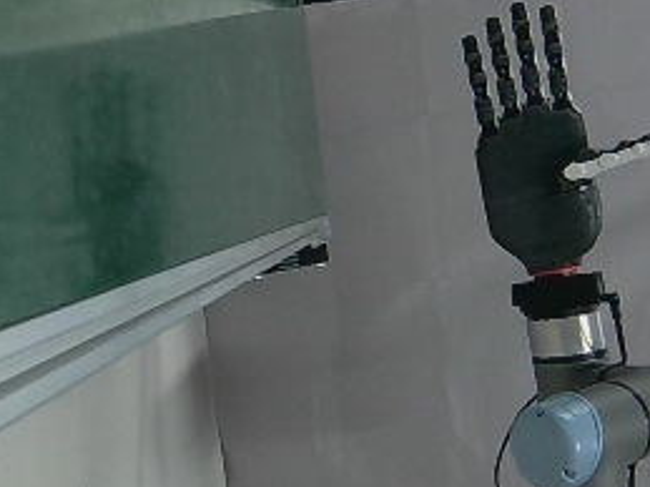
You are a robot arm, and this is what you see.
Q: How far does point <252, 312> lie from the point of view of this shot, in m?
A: 1.492 m
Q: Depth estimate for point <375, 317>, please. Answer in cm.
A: 147.6 cm
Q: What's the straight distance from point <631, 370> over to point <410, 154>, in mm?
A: 459 mm
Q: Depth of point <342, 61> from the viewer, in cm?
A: 146.0 cm
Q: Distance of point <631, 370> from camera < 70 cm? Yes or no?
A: no
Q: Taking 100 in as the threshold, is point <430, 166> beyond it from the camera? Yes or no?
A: no
